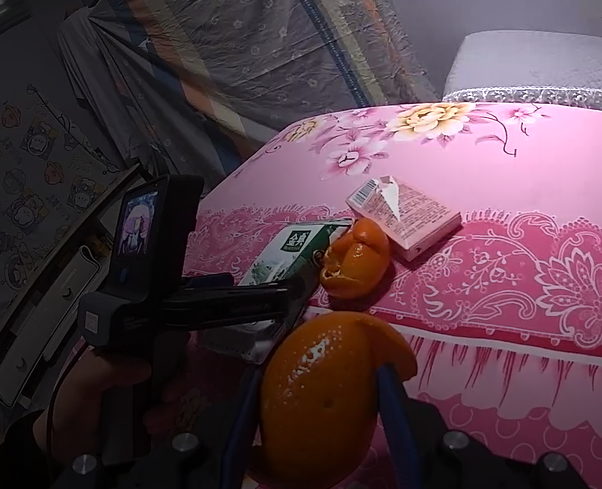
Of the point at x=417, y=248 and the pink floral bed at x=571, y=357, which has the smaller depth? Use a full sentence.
Comparing the point at x=417, y=248 with the pink floral bed at x=571, y=357, the nearer to the camera is the pink floral bed at x=571, y=357.
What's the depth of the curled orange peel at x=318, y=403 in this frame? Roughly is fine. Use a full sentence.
The scene depth at the curled orange peel at x=318, y=403 is 10 centimeters.
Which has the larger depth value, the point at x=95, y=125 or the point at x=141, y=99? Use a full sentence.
Measured from the camera, the farther of the point at x=95, y=125 and the point at x=141, y=99 is the point at x=95, y=125.
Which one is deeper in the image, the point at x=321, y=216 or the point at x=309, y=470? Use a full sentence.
Comparing the point at x=309, y=470 with the point at x=321, y=216, the object at greater depth is the point at x=321, y=216.
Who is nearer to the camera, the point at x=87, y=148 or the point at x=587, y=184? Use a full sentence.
Between the point at x=587, y=184 and the point at x=87, y=148, the nearer to the camera turns out to be the point at x=587, y=184.
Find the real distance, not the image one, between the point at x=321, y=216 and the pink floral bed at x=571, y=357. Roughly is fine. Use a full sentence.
Going straight from the point at x=321, y=216 to the pink floral bed at x=571, y=357 covers 29 centimeters.
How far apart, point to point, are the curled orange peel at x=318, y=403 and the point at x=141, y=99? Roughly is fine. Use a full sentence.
From the curled orange peel at x=318, y=403 to the point at x=141, y=99 it is 229 centimeters.
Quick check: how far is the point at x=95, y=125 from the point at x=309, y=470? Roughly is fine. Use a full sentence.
The straight-line distance between the point at x=95, y=125 and the point at x=309, y=470 is 284 centimeters.
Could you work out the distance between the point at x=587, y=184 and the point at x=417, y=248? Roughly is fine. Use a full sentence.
The distance of the point at x=587, y=184 from the point at x=417, y=248 is about 18 centimeters.
